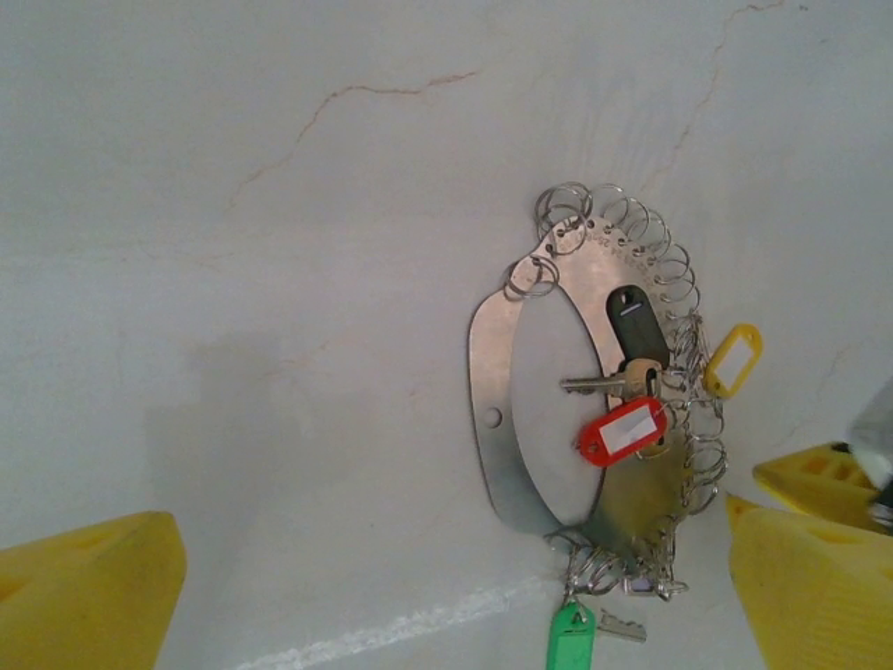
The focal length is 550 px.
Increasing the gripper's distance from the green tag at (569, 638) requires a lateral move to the left.
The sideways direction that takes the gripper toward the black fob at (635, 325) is right.
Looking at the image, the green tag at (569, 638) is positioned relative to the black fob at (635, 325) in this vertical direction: down.
